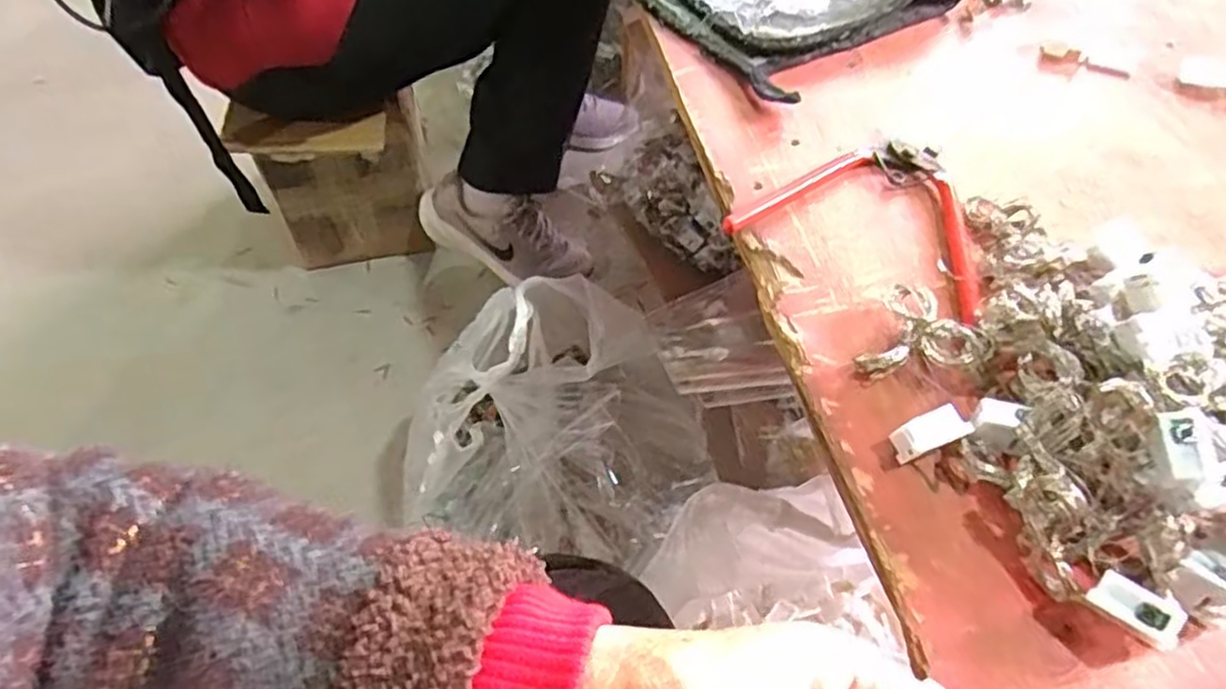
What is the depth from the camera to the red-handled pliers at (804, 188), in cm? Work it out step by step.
Edge pixels: (726, 215), (977, 309)
Physical size across the line of sight ~ 14.0 cm
Size in the image = sqrt((977 - 726)**2 + (309 - 215)**2) = 268 px
Focal length ~ 740 px
Depth = focal length * physical size / size in the image = 740 * 14.0 / 268 = 38.7 cm
